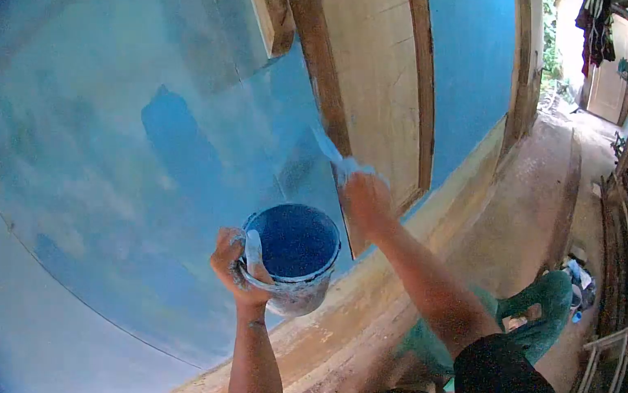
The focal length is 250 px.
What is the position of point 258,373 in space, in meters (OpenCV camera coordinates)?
(-0.091, 0.272, 0.311)

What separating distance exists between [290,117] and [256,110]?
0.234 ft

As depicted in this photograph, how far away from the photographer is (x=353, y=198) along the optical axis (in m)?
0.408

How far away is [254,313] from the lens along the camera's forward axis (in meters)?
0.324

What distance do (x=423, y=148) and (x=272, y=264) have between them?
0.687m

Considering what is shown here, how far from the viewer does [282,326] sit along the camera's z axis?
2.528ft

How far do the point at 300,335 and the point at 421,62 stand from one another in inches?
41.61

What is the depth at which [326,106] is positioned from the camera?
0.513 meters

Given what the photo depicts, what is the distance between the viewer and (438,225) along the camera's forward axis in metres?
1.265

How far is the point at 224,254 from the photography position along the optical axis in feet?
1.068

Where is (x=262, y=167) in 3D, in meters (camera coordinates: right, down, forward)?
(-0.101, -0.056, 0.480)

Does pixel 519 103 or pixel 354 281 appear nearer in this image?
pixel 354 281

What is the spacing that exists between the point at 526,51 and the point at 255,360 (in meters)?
2.764

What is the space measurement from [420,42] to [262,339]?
809 mm

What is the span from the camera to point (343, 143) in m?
0.583

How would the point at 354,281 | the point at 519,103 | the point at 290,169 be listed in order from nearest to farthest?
the point at 290,169, the point at 354,281, the point at 519,103

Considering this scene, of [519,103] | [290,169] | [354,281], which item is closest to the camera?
[290,169]

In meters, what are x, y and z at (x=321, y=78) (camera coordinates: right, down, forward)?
(0.012, -0.243, 0.476)

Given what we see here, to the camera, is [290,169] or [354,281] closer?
[290,169]

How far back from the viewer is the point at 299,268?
17.44 inches

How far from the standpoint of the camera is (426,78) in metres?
0.674

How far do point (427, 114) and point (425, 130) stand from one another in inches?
2.31
